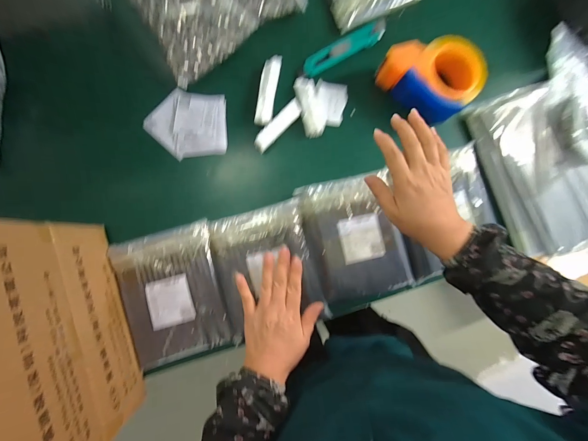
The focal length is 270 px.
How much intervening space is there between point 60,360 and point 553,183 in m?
0.690

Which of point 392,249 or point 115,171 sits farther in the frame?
point 115,171

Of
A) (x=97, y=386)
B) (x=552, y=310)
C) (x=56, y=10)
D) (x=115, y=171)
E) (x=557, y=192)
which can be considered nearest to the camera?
(x=552, y=310)

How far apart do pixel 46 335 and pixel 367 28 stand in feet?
1.913

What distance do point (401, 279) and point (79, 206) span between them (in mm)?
590

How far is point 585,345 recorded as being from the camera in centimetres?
23.2

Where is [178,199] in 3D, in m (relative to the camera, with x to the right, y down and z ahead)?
(-0.258, -0.046, 0.610)

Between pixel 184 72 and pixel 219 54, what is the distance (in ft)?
0.201

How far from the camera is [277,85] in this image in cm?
43.9

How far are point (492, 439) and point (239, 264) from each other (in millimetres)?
320

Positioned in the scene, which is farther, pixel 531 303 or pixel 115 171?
pixel 115 171

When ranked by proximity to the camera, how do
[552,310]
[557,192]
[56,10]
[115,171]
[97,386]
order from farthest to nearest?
[115,171] → [557,192] → [56,10] → [97,386] → [552,310]

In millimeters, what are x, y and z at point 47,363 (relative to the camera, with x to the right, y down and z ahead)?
(-228, 132, 252)

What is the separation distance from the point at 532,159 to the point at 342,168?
0.303m

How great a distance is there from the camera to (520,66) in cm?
53.0

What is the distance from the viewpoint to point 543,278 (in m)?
0.260

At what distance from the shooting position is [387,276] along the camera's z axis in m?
0.410

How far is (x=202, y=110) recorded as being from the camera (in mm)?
433

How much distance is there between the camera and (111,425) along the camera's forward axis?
31.9 cm

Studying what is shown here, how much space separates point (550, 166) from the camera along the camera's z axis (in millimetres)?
426

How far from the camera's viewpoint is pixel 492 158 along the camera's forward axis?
1.466 ft

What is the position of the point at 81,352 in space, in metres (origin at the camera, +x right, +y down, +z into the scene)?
(-0.236, 0.147, 0.303)

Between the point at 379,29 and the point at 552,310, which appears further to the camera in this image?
the point at 379,29
